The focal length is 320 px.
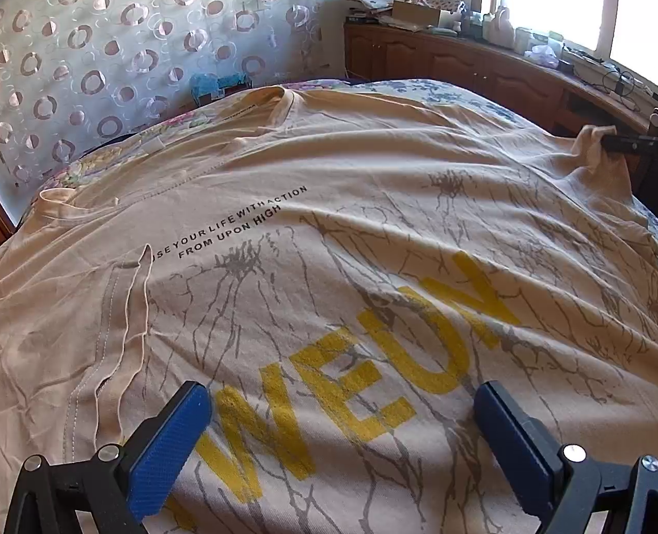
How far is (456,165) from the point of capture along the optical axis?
7.96 inches

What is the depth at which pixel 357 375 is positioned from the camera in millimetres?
110

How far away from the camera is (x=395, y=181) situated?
0.188 metres

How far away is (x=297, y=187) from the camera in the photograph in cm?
18.9

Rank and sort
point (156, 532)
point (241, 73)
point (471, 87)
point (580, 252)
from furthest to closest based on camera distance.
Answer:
point (241, 73) > point (471, 87) > point (580, 252) > point (156, 532)

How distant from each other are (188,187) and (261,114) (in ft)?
0.360

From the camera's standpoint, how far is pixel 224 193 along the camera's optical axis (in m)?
0.191

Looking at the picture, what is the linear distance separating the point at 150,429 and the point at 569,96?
4.486ft

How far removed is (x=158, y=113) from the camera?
150.6 centimetres

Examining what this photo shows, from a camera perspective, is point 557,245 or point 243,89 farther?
point 243,89

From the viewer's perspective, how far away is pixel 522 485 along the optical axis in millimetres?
58

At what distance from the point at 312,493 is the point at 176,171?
22.9 centimetres

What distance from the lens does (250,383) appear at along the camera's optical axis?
0.109 metres

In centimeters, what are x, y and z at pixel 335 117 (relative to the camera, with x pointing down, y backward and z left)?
(-13.5, -26.4, -0.5)

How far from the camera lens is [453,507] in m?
0.073

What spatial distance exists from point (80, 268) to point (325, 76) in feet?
6.939

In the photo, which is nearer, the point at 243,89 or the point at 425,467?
the point at 425,467

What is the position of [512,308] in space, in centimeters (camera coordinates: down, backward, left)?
(1.7, -12.3, -8.1)

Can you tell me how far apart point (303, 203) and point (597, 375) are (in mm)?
174

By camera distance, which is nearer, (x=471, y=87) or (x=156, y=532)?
(x=156, y=532)

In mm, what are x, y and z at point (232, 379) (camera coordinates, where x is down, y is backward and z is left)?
(42, -110, 37)

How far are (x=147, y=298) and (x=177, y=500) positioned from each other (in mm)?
95

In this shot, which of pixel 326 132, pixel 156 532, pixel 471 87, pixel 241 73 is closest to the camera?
pixel 156 532
